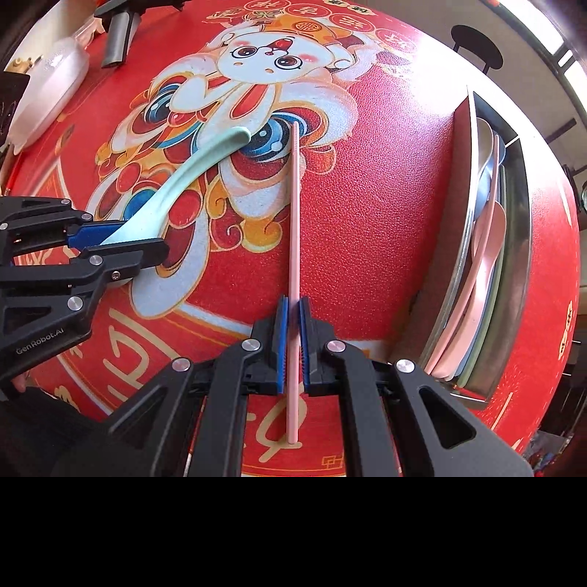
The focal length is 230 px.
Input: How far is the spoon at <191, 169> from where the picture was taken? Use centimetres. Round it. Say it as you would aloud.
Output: Thirteen centimetres.
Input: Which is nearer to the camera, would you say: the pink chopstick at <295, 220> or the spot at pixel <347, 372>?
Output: The spot at pixel <347, 372>.
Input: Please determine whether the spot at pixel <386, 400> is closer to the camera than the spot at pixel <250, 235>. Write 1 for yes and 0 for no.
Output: 1
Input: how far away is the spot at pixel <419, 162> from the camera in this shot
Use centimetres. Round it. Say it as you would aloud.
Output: Sixteen centimetres.
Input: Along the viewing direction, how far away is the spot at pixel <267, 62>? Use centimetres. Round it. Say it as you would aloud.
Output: Seventeen centimetres.
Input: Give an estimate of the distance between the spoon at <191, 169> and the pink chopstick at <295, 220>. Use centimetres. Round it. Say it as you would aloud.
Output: Eight centimetres.
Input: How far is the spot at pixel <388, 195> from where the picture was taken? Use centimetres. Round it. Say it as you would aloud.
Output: Fifteen centimetres.
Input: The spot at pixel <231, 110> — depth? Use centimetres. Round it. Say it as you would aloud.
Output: Sixteen centimetres.
